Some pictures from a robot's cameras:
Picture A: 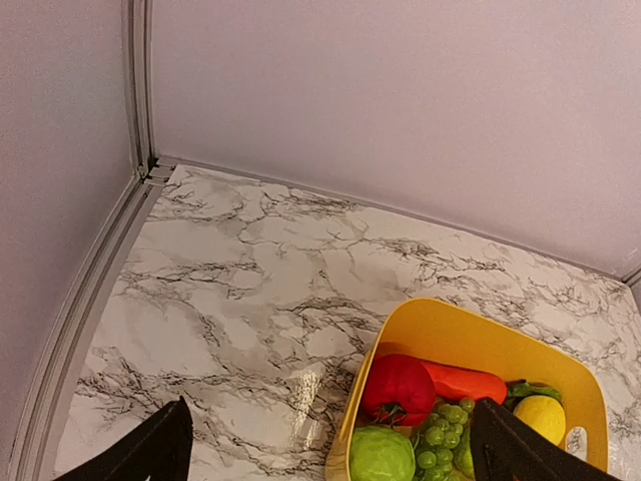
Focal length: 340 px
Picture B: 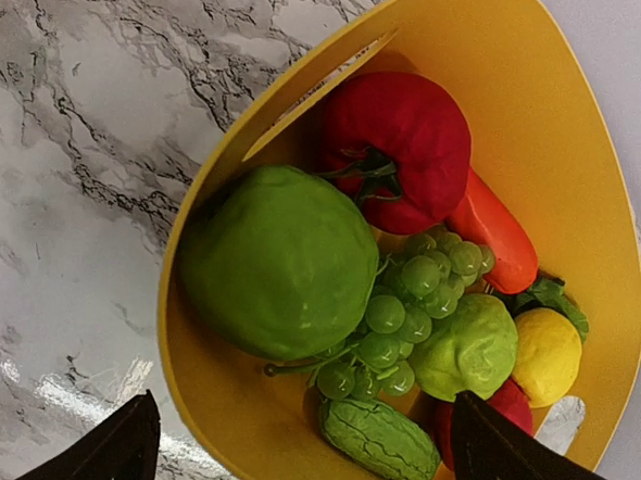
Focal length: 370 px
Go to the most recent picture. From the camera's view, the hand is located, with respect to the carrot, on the left.
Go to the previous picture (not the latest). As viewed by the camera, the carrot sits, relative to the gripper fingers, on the right.
